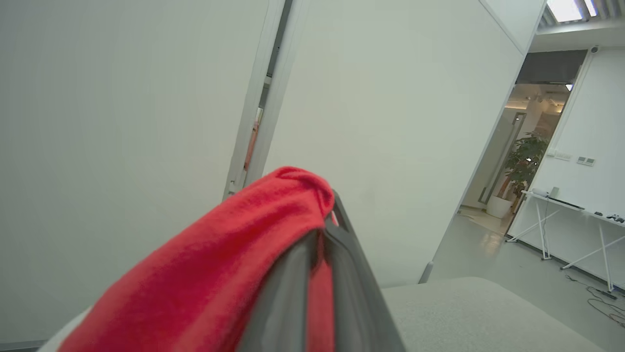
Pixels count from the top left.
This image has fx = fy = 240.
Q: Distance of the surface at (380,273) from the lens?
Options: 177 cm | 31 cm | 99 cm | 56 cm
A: 99 cm
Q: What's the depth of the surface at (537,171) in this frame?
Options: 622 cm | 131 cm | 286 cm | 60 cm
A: 286 cm
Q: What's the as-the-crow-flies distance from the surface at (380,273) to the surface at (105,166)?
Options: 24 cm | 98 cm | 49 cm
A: 98 cm
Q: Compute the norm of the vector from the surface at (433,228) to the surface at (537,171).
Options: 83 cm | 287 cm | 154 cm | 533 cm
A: 287 cm
